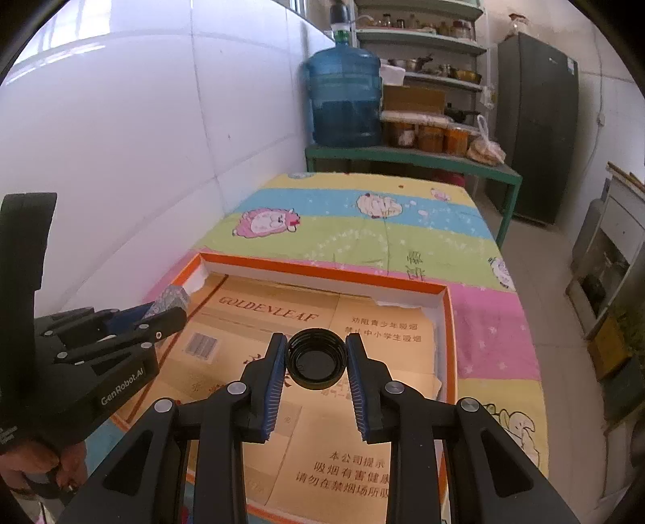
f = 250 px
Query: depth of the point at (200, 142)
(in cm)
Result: approximately 36.2 centimetres
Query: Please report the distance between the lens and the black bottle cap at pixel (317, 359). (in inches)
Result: approximately 4.4 inches
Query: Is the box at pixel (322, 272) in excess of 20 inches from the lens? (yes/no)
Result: no
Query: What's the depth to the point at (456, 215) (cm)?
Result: approximately 40.7 centimetres
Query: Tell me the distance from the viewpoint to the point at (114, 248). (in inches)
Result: approximately 9.7 inches
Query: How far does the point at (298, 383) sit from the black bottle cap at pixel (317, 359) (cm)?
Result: approximately 1.5 centimetres
